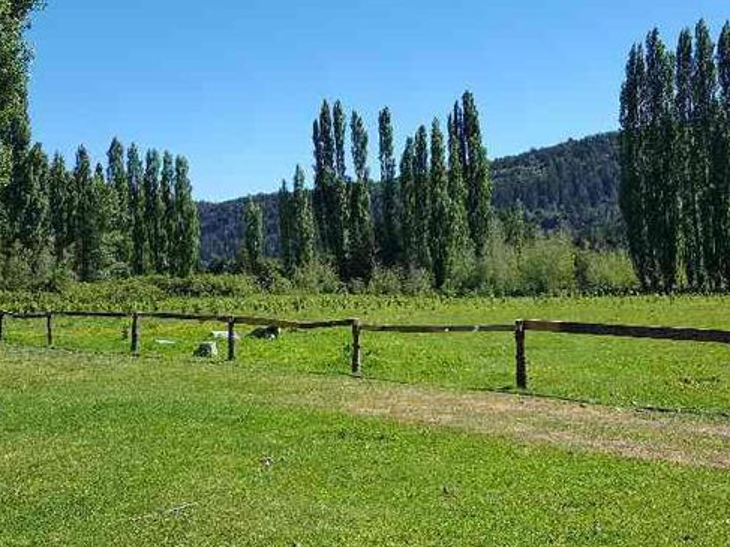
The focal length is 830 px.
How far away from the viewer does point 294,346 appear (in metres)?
24.5

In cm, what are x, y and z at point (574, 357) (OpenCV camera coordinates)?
(536, 215, 2153)

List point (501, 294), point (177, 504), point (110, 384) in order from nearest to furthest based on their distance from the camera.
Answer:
point (177, 504) < point (110, 384) < point (501, 294)

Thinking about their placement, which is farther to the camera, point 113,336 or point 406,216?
point 406,216

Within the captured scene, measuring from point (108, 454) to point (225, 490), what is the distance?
2.44 metres

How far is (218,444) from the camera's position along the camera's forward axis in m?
10.3

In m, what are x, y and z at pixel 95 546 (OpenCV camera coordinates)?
(-2.16, 2.18, 6.58)

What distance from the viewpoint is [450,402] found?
13.5m

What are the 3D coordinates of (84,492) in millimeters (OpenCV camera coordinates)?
(-2790, 2177, 8187)

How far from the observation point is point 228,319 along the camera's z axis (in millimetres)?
20869

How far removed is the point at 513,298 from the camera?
59521 mm

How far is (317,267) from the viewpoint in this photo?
72890mm

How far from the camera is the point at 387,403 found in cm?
1346

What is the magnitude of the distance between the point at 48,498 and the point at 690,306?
39851 mm

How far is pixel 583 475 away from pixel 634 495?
0.83 meters

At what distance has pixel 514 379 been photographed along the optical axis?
1684 cm

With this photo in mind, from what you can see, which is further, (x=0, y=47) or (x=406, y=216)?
(x=406, y=216)

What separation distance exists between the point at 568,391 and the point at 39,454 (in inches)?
354

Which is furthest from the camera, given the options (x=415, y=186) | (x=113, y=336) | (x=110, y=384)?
(x=415, y=186)

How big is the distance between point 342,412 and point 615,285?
6238 centimetres

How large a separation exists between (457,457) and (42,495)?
438 centimetres

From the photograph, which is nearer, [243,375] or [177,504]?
[177,504]

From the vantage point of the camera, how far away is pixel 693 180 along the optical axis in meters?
65.1
